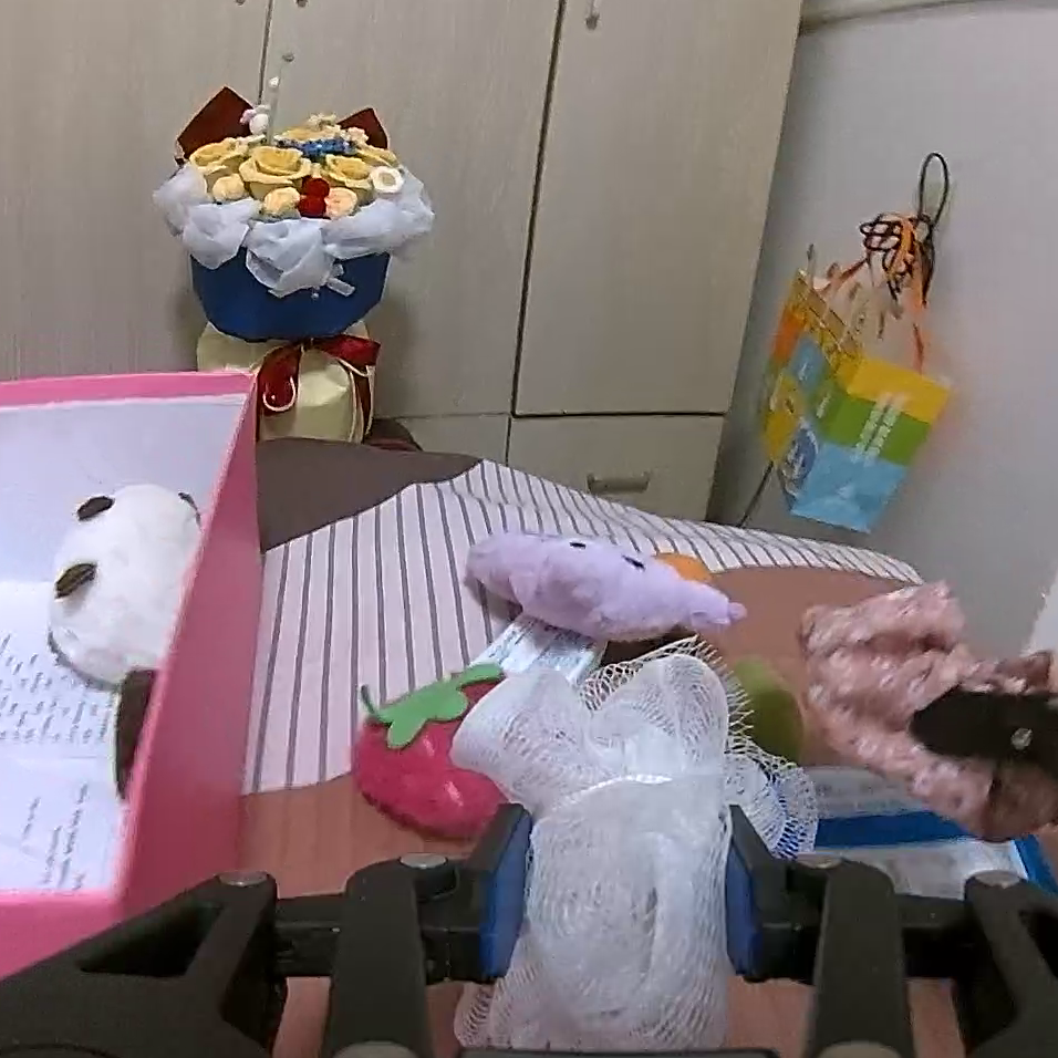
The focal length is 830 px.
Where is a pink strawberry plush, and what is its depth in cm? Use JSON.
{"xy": [414, 758], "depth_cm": 26.8}
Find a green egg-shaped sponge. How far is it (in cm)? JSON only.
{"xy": [770, 703], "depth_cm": 32.2}
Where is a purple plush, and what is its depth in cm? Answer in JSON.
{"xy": [591, 581], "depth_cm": 33.2}
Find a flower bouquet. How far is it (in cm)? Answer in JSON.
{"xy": [292, 216], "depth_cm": 62.6}
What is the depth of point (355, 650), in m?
0.361
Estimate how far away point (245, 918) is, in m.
0.083
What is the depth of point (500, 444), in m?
1.138
